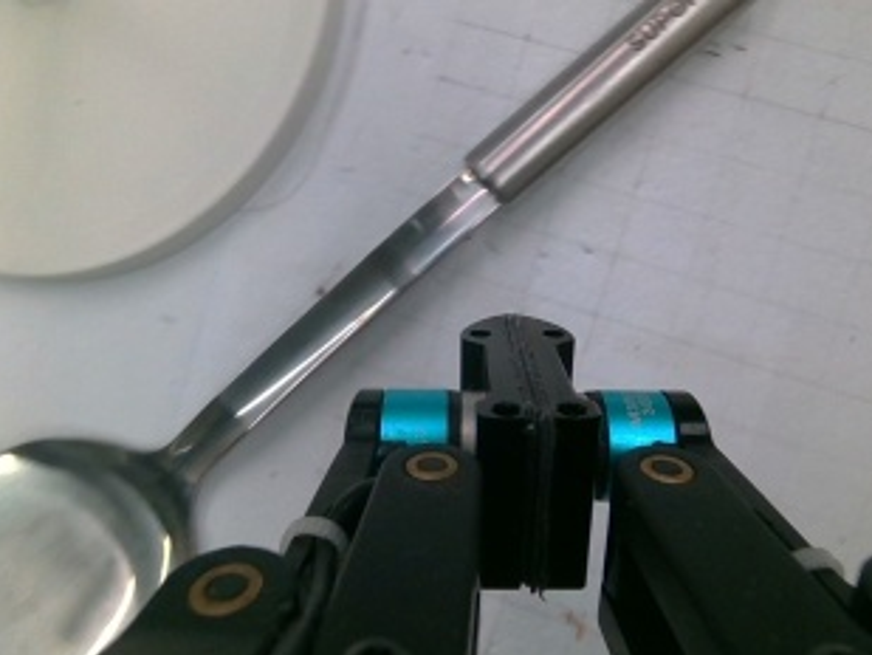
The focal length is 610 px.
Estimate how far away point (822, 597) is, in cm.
4.9
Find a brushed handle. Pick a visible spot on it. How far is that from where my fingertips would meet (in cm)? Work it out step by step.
Where the fingertips would meet: pixel (504, 378), depth ≈ 11.4 cm
Brushed handle: pixel (506, 162), depth ≈ 19.5 cm
Ahead = object depth − fingertip depth = 19.5 − 11.4 = 8.1 cm
Right of the fingertips ≈ 0.8 cm
Down from the fingertips ≈ -6.3 cm
Total distance = √(ahead² + right² + down²) = √(8.1² + 0.8² + (-6.3)²) = 10.3 cm
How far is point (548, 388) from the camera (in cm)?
8.0
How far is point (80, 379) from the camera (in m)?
0.224
